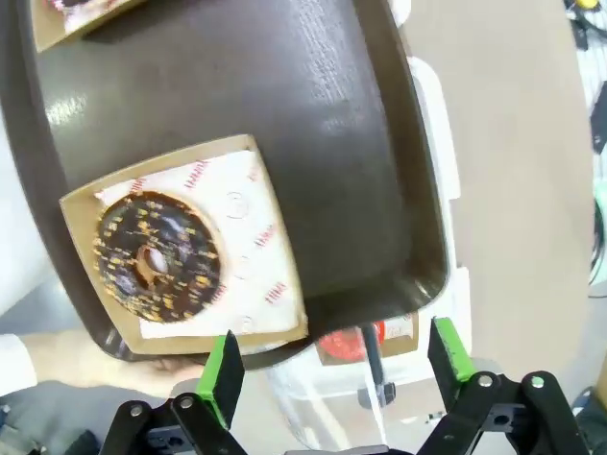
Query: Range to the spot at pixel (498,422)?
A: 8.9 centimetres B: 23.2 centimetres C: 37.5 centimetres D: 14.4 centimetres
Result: A
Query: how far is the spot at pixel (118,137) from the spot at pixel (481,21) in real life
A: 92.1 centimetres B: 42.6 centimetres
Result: B
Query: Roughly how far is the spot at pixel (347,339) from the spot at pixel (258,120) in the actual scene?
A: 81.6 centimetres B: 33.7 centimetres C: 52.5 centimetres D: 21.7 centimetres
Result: B
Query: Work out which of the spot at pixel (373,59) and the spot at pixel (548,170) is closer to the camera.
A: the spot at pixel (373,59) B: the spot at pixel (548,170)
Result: A
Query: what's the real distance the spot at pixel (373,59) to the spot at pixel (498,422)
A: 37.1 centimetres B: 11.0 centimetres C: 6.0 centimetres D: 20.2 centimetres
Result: D
